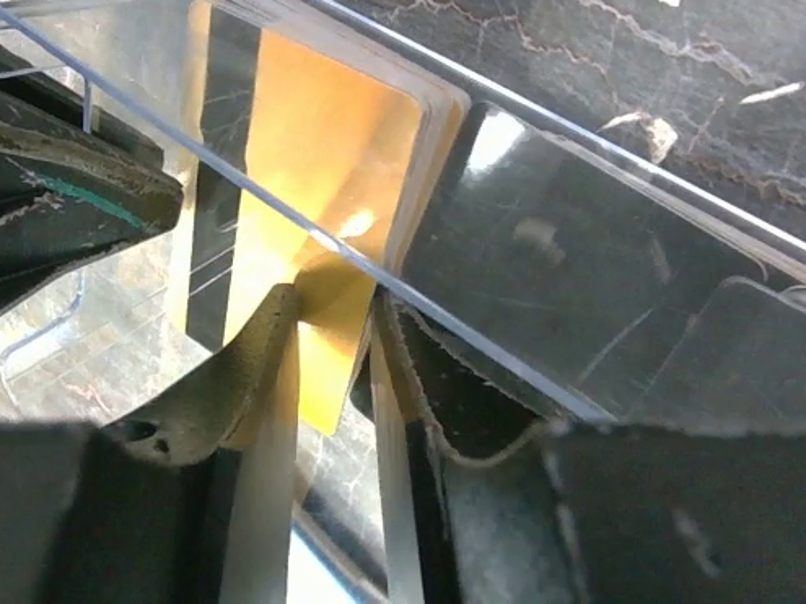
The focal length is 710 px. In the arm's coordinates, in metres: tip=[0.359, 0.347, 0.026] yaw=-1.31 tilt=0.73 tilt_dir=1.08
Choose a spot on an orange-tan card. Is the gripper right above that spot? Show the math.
Orange-tan card: pixel (326, 147)
Spot straight below the gripper: (380, 264)
Error right in the picture ≈ 0.008 m, after correcting for the viewing angle (in raw pixels, the point is left of the landing spot)
Error up in the picture ≈ 0.039 m
Picture right, in the arm's axes = (cos(yaw), sin(yaw)) = (cos(-1.31), sin(-1.31)) = (0.258, -0.966)
Picture up, in the arm's axes = (-sin(yaw), cos(yaw)) = (0.966, 0.258)
Move = error right × picture right + error up × picture up = 0.008 × (0.258, -0.966) + 0.039 × (0.966, 0.258) = (0.040, 0.002) m
Target = tip + move = (0.359, 0.347) + (0.040, 0.002) = (0.399, 0.349) m
Length of the move = √(0.040² + 0.002²) = 0.040 m
Lined up (within 0.02 m)? 0.040 ≥ 0.02, so no
